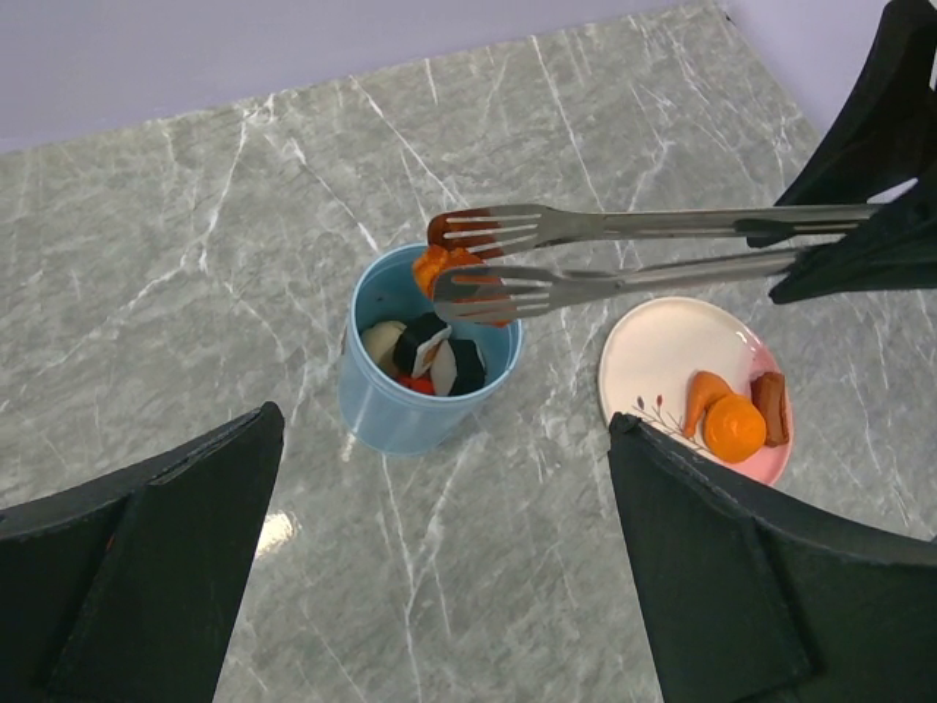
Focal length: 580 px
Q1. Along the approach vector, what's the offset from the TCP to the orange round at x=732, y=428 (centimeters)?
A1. 19.8 centimeters

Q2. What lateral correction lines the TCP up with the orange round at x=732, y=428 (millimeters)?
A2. 243 millimeters right

